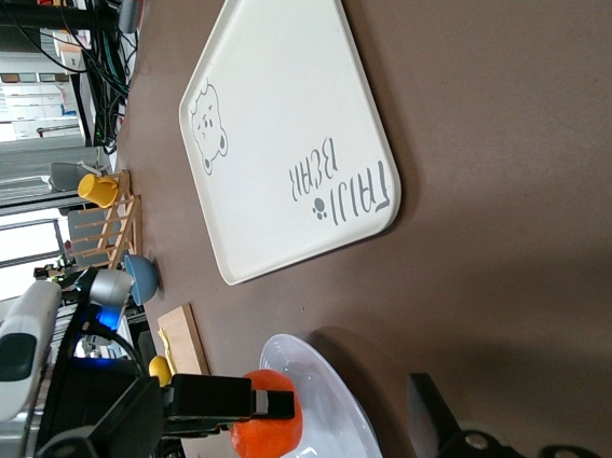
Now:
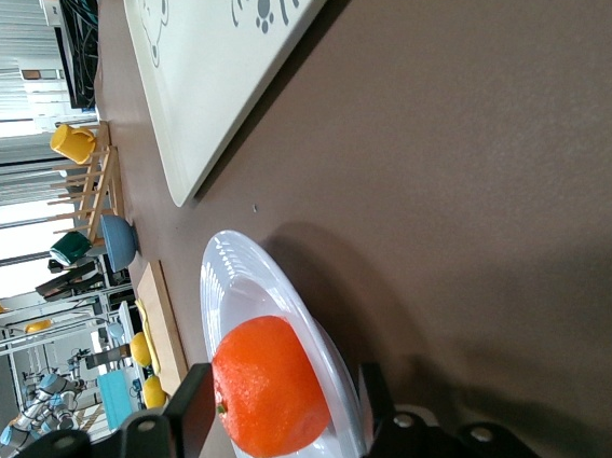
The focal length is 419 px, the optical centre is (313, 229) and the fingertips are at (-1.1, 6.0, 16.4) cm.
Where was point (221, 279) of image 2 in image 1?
[278, 365]
